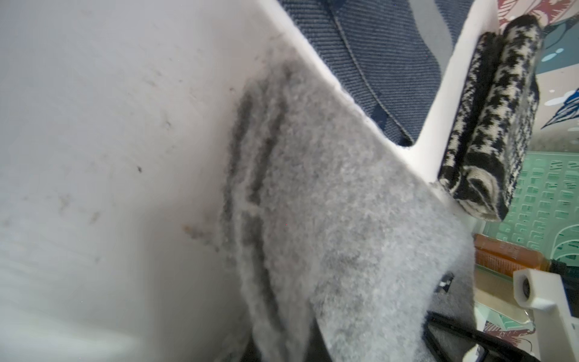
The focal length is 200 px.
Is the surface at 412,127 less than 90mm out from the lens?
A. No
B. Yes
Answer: A
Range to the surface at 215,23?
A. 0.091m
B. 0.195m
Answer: A
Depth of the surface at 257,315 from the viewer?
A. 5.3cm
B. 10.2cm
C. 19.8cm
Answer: B
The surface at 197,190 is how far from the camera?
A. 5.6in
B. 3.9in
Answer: B
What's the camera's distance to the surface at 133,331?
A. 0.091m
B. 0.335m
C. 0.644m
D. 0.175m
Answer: A
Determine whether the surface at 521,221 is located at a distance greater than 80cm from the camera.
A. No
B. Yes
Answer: A
